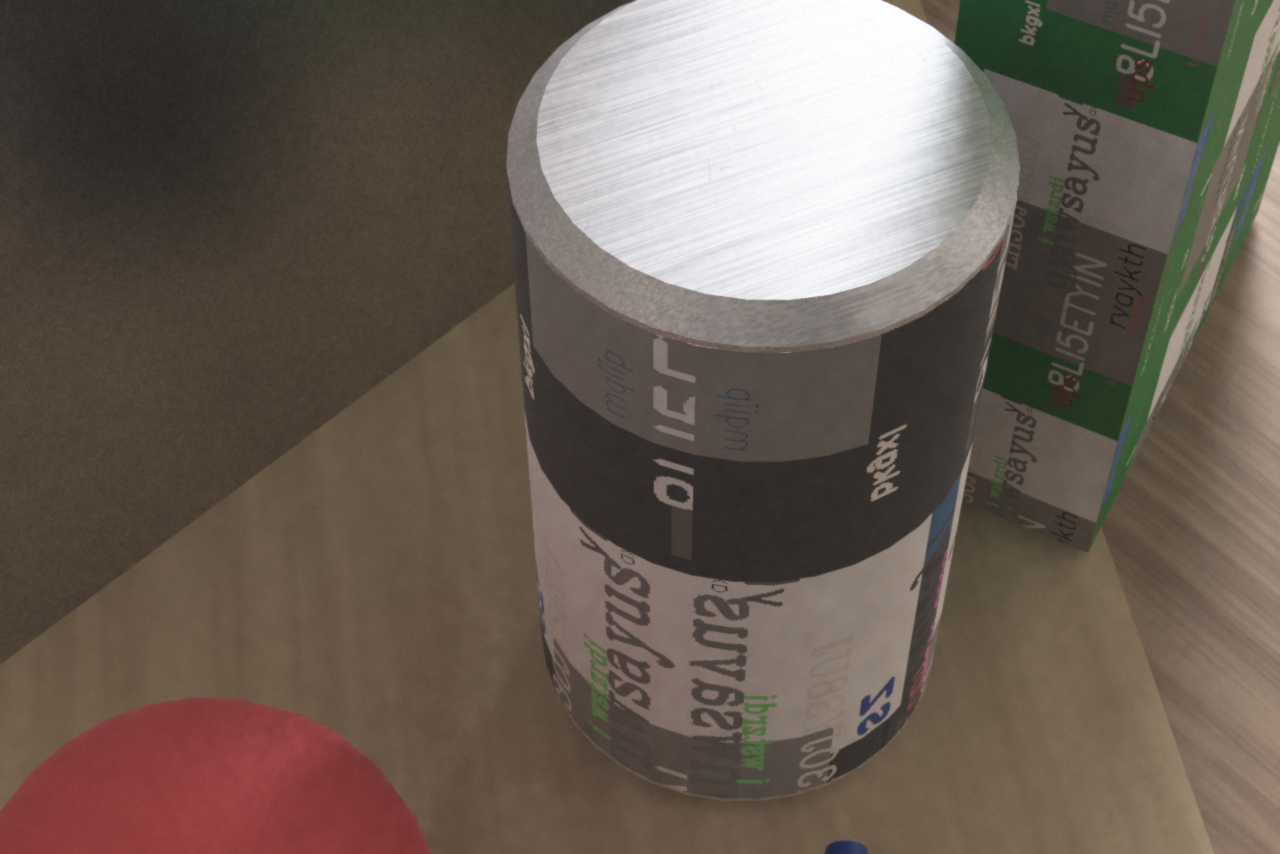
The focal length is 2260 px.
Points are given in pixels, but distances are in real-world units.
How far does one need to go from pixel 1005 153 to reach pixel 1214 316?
0.507 feet

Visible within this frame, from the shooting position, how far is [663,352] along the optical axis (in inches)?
10.87

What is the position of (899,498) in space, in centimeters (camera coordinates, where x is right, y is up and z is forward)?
(3.5, -1.0, 30.6)

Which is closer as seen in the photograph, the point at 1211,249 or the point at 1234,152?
the point at 1234,152

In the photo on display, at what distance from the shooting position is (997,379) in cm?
37.2

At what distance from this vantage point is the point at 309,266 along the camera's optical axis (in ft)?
1.25

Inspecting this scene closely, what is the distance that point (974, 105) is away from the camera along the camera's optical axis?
0.953 ft

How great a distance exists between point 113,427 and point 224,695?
49 millimetres

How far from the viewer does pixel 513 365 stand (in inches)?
16.61

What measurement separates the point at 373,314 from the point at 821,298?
151 mm

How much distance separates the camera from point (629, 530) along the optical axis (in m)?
0.31

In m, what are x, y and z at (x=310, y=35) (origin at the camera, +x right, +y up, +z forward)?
(-0.051, 0.060, 0.348)

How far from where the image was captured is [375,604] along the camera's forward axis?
0.39m

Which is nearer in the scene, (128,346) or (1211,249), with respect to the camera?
(128,346)

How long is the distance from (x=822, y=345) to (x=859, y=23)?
0.05 meters

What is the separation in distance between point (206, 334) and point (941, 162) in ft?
0.47

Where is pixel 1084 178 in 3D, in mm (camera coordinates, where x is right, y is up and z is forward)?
(65, 36, 330)

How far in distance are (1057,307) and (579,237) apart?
10.4 centimetres

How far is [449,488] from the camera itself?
15.93 inches

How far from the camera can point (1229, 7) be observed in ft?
0.97

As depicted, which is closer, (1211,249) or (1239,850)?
(1239,850)
